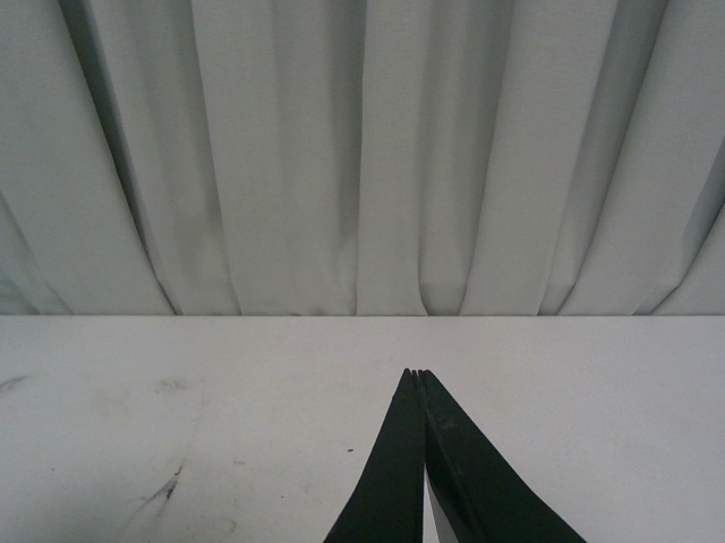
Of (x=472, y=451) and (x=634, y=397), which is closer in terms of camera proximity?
(x=472, y=451)

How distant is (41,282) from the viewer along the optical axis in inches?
21.11

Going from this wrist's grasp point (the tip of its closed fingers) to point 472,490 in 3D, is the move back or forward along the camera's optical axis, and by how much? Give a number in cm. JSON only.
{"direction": "back", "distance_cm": 3.6}

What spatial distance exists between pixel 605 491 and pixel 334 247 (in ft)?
1.09

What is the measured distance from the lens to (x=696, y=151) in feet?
1.35

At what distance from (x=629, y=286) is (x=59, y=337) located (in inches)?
26.95

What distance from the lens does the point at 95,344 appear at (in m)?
0.53

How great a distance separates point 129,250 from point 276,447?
0.27m

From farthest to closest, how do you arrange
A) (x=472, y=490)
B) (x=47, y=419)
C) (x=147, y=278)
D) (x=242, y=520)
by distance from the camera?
(x=147, y=278), (x=47, y=419), (x=242, y=520), (x=472, y=490)

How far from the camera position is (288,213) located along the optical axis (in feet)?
1.50

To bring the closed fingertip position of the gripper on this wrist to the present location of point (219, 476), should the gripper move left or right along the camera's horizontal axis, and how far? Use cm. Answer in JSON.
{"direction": "left", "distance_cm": 12.9}

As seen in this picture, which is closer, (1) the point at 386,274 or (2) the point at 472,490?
(2) the point at 472,490

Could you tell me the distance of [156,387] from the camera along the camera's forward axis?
468mm

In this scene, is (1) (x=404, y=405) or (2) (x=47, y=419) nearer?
(1) (x=404, y=405)

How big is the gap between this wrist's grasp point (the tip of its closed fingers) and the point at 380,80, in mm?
331

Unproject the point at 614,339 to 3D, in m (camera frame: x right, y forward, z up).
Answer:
(0.300, 0.535, -0.075)

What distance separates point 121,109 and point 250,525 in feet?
1.20

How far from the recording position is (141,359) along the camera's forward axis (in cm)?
50.6

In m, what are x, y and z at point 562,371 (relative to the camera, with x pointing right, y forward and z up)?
(0.217, 0.488, -0.103)

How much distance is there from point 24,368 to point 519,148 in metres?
0.57

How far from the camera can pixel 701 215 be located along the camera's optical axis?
47.4cm

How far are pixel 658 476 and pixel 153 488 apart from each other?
1.383 ft

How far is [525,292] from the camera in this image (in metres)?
0.53

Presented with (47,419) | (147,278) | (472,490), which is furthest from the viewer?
(147,278)

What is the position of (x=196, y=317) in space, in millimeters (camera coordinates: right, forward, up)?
(-212, 575, -52)

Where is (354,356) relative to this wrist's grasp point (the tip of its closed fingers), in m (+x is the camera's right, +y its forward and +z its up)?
(-0.018, 0.408, -0.068)

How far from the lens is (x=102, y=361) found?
19.79 inches
